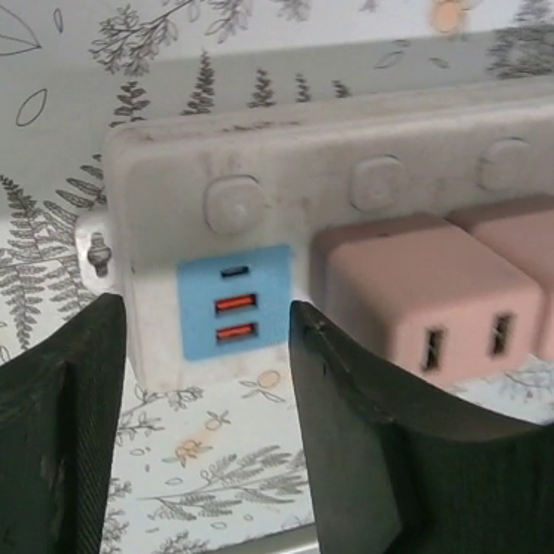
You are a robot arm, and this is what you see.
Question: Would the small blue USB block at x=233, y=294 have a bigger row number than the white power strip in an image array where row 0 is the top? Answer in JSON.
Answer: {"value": "yes"}

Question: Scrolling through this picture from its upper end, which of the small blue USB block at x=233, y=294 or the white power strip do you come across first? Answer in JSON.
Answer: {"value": "the white power strip"}

